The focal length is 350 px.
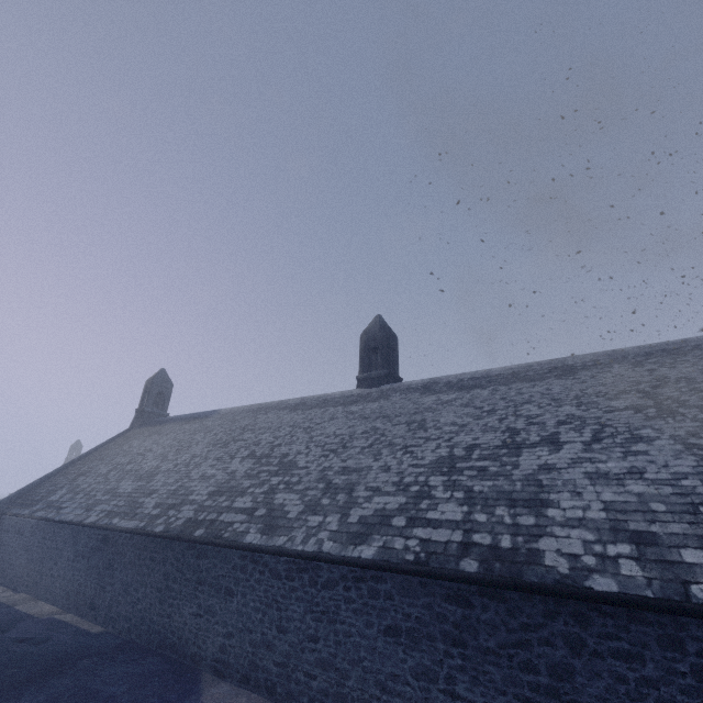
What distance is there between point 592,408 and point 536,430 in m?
1.68

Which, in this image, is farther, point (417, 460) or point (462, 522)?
point (417, 460)

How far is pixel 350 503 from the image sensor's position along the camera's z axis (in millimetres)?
9328

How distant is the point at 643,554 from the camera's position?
5.61 metres

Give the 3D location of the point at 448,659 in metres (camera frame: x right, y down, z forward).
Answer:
(1.71, 5.41, 6.17)

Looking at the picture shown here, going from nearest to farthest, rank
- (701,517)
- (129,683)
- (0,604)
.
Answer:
(701,517) < (129,683) < (0,604)

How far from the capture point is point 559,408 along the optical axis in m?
10.2

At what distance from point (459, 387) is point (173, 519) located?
11.3 metres

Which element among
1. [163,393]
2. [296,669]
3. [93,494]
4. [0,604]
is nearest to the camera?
[296,669]

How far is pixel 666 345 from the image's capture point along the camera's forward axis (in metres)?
11.2

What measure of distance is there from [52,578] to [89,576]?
2902mm

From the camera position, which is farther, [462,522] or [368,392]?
[368,392]

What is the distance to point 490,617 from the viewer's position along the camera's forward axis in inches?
239

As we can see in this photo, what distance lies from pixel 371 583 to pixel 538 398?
7.49 meters

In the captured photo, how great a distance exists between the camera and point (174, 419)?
2419cm

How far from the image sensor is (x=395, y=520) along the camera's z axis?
8.16 m

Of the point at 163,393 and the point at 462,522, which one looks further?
the point at 163,393

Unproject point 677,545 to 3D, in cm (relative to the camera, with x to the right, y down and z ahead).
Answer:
(515, 307, 556)

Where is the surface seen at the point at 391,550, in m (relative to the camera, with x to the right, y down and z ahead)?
(0.84, 4.19, 7.38)

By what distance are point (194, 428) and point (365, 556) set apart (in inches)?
632

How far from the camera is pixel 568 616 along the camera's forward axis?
554 cm

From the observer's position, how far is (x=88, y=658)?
918cm

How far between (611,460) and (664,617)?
10.4 ft
